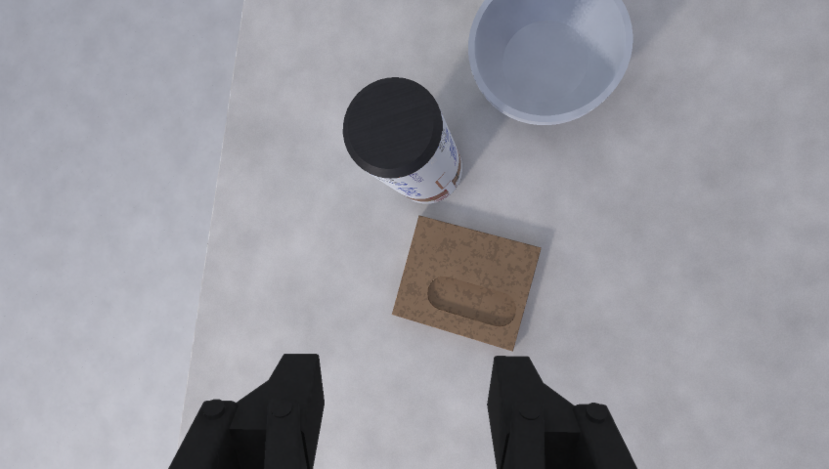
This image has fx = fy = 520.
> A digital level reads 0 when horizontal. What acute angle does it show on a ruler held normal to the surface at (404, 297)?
90 deg
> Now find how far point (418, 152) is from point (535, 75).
0.16 m
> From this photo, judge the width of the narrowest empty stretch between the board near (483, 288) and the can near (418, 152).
0.01 m
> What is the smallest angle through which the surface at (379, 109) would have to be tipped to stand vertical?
90 deg
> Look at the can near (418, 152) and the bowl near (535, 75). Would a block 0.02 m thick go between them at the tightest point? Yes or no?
yes
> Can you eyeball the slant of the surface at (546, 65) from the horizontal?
0 deg
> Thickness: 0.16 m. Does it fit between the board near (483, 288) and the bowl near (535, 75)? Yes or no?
no
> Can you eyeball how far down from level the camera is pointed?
80 deg
